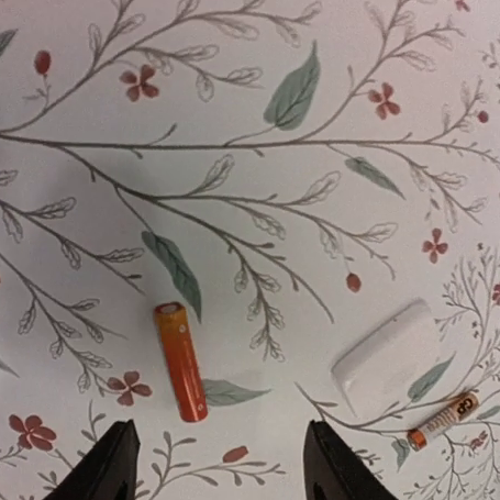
Prompt: Determine, in the wrist camera frame, whether the TCP must shift up or down to point straight at the orange-red battery at (170, 314).
Response: up

Prompt: What advance is still needed to bring the fingertips level with the orange-red battery at (170, 314)?
Response: approx. 37 mm

Prompt: Is the orange-red battery at (170, 314) right of the gripper or left of it?
Response: left

